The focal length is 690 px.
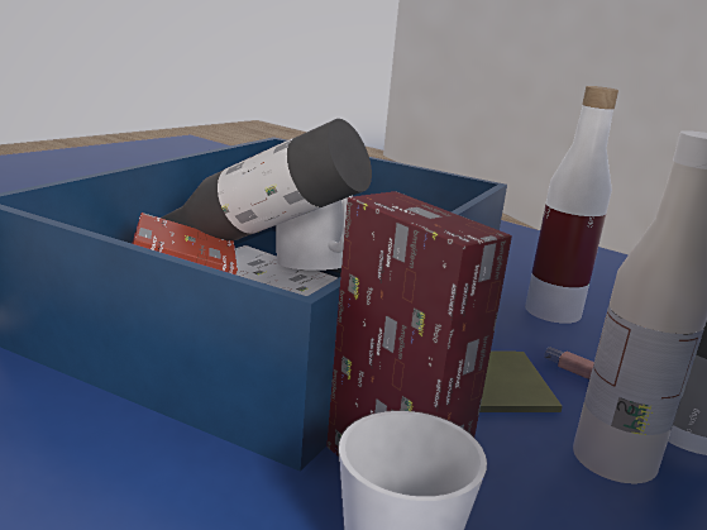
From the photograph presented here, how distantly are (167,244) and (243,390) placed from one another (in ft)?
0.521

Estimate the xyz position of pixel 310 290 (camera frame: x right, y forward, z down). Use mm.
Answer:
(-42, 676, 25)

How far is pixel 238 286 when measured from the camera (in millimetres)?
425

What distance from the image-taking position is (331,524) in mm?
400

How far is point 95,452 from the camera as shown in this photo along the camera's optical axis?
44.6cm

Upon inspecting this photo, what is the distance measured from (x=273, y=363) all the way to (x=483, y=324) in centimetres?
13.5

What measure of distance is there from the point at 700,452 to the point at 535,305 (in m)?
0.244

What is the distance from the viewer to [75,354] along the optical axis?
1.707 ft

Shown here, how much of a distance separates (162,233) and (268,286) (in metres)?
0.185

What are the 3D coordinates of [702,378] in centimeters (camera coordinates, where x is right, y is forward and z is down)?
(25.1, 48.4, 8.2)

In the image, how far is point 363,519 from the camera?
0.321 m

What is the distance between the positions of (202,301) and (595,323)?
1.449ft

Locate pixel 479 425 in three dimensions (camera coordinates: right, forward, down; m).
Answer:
(0.096, 0.511, 0.121)

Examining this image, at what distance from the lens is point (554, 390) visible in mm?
571

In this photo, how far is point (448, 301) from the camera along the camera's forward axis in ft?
1.170

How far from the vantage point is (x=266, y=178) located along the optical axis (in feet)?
1.820

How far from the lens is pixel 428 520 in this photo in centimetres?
30.9
